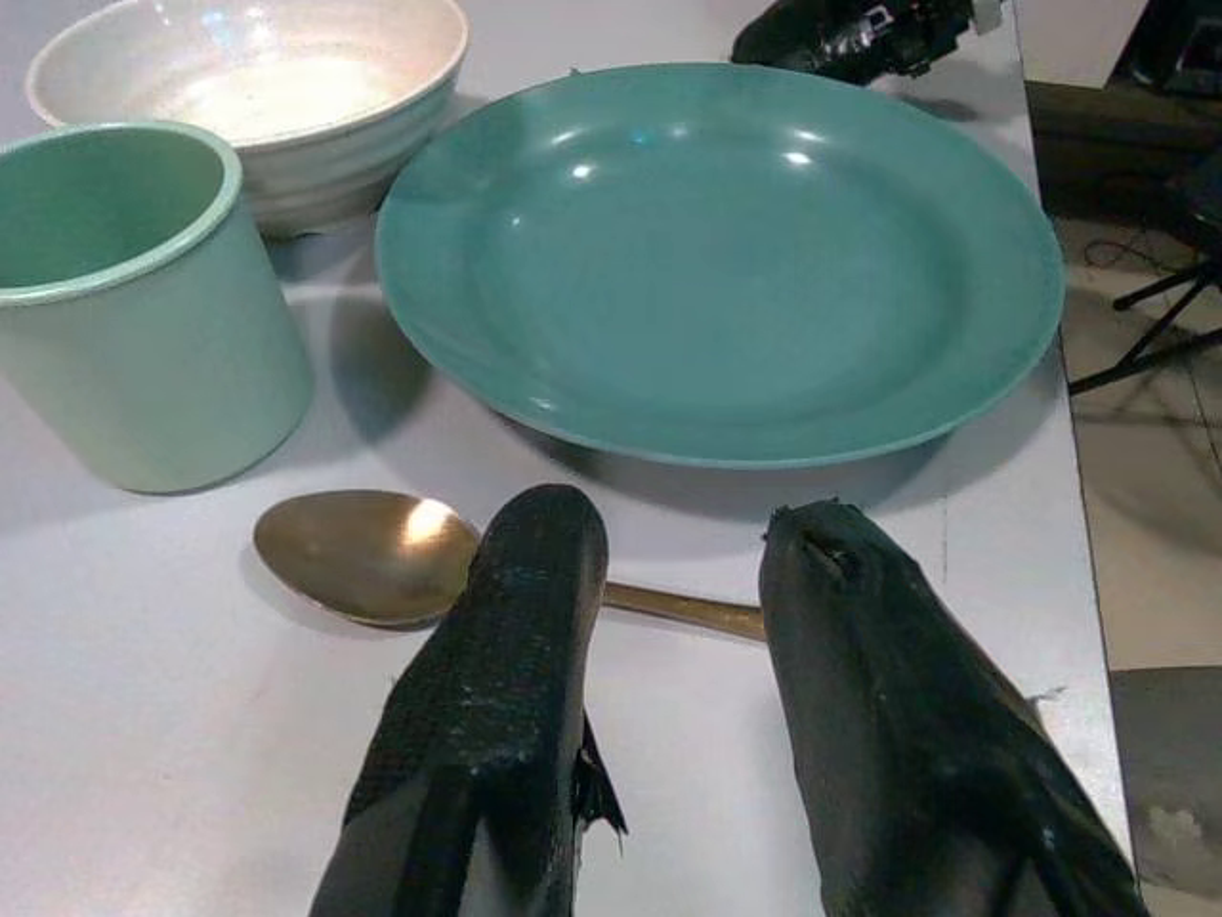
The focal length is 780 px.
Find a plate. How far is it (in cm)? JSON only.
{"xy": [728, 266], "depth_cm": 29.7}
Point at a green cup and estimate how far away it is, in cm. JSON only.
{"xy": [149, 339], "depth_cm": 19.9}
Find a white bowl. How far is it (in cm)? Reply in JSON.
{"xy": [325, 90], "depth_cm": 35.1}
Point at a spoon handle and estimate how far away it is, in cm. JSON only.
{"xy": [722, 616], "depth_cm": 21.1}
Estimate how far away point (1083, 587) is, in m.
0.219
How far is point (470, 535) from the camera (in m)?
0.224
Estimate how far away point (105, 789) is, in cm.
18.7
